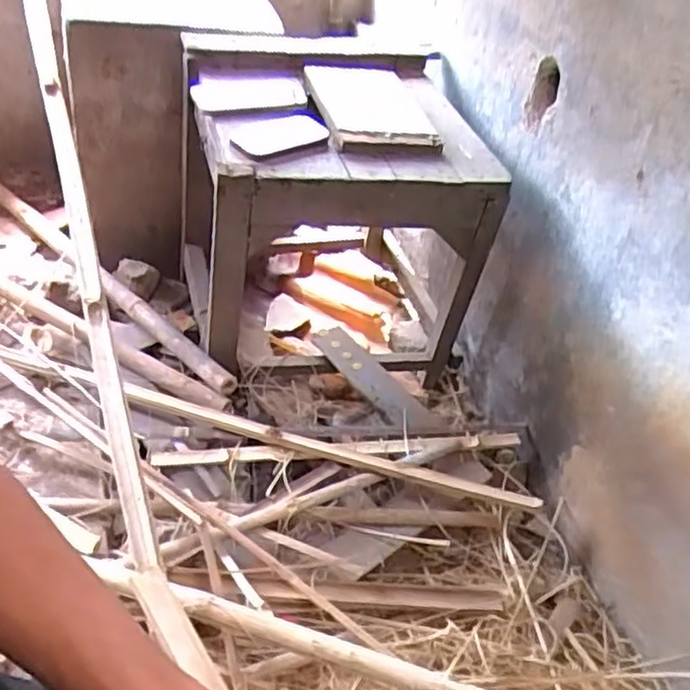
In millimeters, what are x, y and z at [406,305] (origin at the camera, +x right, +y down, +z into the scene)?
(124, -81, 1416)

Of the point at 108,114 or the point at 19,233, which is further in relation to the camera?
the point at 19,233

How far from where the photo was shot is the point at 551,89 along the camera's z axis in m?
1.037

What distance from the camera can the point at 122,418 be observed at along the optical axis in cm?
97.0

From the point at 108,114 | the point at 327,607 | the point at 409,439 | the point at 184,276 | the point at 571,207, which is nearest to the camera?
the point at 327,607

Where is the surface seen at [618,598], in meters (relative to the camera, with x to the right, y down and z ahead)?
(0.381, 0.353, 0.968)

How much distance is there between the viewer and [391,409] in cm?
113.7

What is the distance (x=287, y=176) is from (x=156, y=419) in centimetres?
42.8

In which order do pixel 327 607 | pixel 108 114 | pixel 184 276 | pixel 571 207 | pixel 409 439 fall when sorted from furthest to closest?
pixel 184 276 > pixel 108 114 > pixel 409 439 > pixel 571 207 > pixel 327 607

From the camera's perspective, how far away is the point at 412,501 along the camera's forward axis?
3.382ft

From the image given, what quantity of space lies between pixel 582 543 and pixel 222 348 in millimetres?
634

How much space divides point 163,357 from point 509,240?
0.607 meters

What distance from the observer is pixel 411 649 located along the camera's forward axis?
88.4 cm

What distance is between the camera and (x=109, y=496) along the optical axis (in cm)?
98.9

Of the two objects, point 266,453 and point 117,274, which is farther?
point 117,274

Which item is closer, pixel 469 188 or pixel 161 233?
pixel 469 188

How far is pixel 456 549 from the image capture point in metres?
1.003

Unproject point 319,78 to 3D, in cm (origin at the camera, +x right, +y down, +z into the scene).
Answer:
(-4.6, -47.1, 122.9)

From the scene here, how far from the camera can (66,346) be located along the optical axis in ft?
3.892

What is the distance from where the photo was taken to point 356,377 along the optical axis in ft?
3.997

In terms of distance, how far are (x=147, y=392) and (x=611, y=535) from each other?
721mm

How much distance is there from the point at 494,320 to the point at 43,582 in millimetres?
912

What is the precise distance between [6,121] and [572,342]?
4.319 feet
